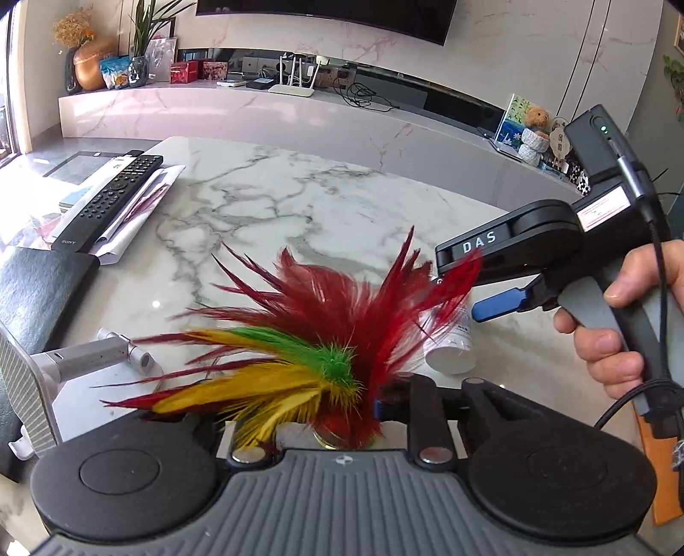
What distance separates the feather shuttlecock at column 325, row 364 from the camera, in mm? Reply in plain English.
From the lens, the feather shuttlecock at column 325, row 364 is about 112 mm away.
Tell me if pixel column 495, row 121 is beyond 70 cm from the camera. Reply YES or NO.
YES
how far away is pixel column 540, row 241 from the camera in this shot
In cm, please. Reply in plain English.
From the viewpoint of this photo, pixel column 540, row 241 is 12 cm away.
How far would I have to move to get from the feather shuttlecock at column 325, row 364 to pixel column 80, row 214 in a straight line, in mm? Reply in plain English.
The feather shuttlecock at column 325, row 364 and pixel column 80, row 214 are 332 mm apart.
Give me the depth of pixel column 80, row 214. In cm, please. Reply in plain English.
Along the camera's viewing axis, pixel column 80, row 214 is 25 cm out.
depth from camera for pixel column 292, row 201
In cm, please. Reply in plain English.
The distance between the lens and pixel column 292, row 201 is 37 cm.
